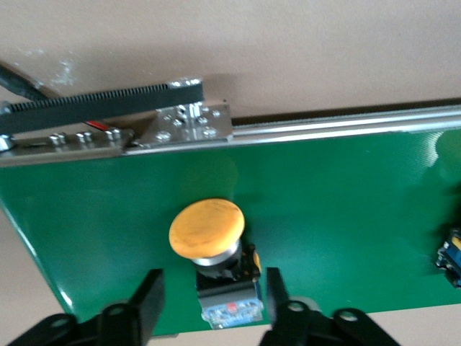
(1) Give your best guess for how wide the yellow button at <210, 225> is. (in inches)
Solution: 1.6in
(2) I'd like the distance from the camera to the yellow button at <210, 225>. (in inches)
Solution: 5.9in
